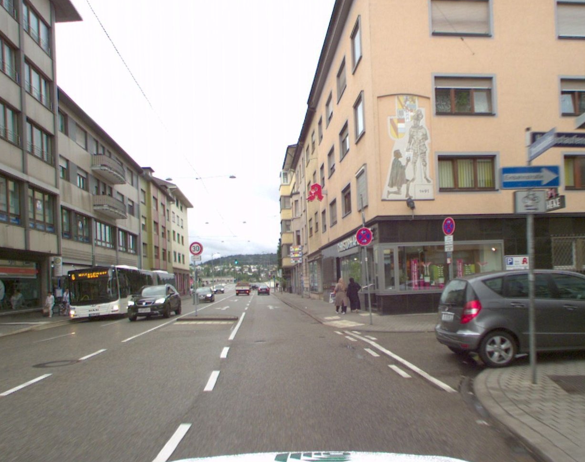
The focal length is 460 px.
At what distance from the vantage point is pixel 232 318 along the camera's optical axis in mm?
19282

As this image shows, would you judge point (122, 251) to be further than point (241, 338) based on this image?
Yes

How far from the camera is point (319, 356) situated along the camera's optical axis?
29.2 ft

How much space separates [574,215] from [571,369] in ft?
47.4

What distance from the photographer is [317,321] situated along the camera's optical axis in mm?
17952

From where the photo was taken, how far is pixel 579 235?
18781mm

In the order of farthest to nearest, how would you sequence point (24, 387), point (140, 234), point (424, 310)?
point (140, 234) → point (424, 310) → point (24, 387)

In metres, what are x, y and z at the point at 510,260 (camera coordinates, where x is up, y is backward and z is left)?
(-1.21, -18.40, -8.81)

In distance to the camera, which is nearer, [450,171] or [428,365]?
[428,365]

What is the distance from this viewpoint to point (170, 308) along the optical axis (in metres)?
21.9

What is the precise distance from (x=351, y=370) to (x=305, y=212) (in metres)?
37.3

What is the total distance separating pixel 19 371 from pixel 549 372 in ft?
28.8

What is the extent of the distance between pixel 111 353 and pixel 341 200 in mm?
17386

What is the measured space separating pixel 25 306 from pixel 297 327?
64.2 ft

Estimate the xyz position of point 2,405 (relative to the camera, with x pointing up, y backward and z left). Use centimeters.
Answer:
(-219, -580, 366)

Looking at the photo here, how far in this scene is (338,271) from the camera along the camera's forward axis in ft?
90.9

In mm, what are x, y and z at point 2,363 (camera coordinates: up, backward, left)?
(-2687, -9398, 5886)

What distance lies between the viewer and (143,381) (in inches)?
276

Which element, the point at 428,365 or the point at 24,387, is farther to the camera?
the point at 428,365

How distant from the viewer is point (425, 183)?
18.4 metres

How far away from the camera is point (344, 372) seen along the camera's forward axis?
24.0 ft

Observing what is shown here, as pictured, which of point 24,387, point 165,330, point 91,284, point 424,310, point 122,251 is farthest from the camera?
point 122,251

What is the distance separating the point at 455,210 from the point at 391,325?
640 centimetres
